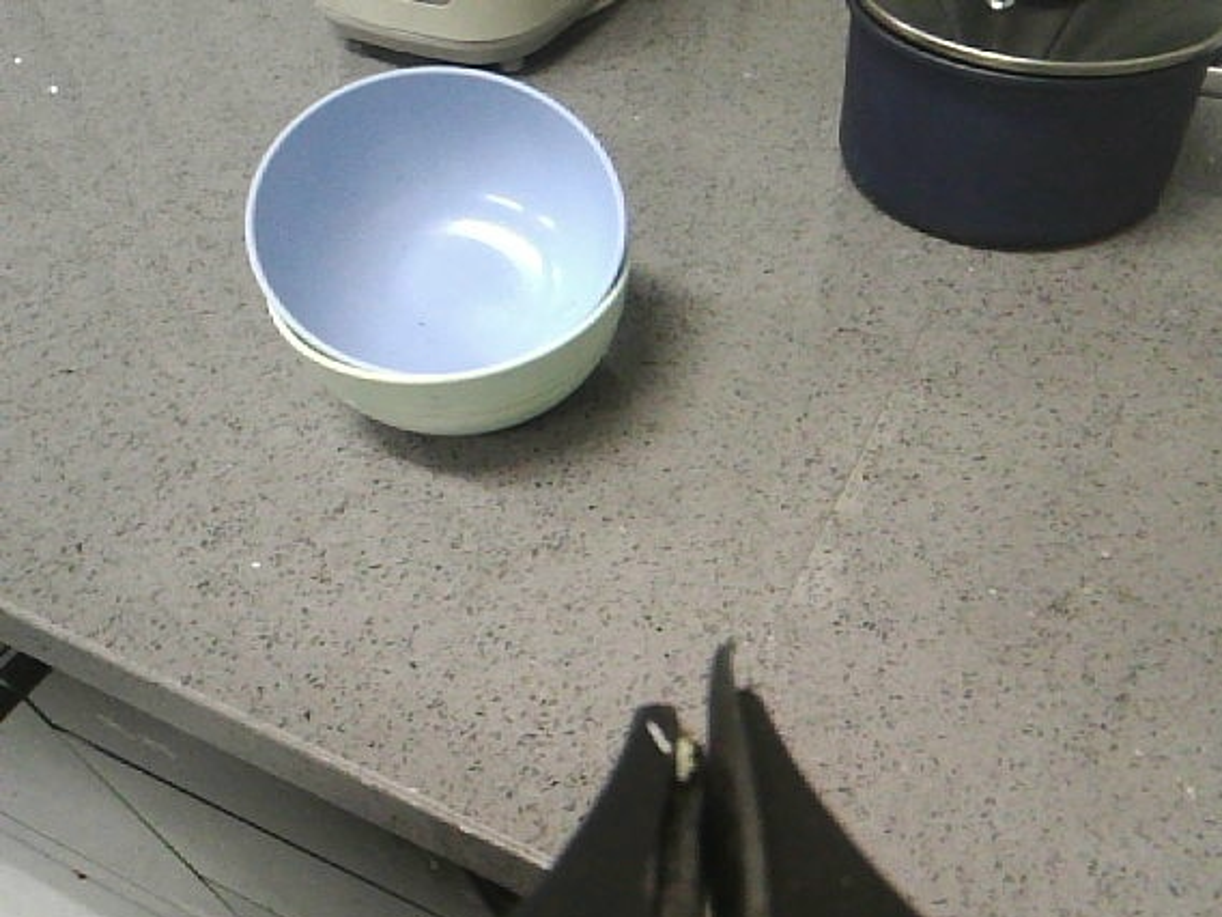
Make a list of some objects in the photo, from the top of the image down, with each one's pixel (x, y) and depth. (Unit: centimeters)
- dark blue pot: [949, 149]; 44.7 cm
- light blue bowl: [422, 220]; 42.6 cm
- light green bowl: [506, 394]; 36.7 cm

